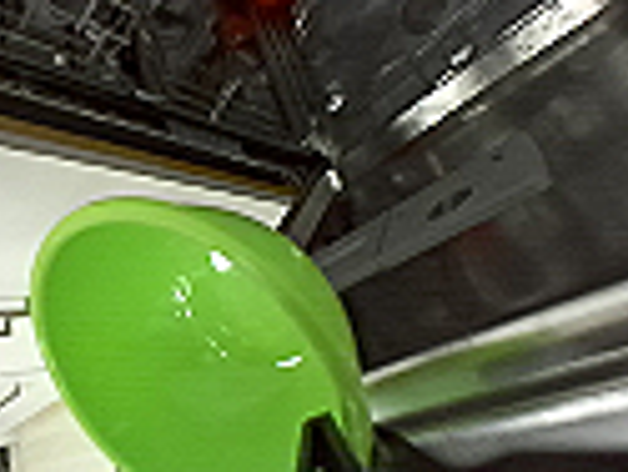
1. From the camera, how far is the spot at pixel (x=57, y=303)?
16.2 centimeters from the camera.
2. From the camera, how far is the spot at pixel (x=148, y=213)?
13.3 centimeters from the camera.
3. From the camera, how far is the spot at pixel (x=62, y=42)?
44.5 centimeters from the camera.
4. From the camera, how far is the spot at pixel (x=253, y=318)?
18.5 centimeters from the camera.
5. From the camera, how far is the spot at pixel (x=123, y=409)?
16.8 centimeters from the camera.
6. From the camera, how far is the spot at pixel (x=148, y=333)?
18.0 centimeters from the camera.
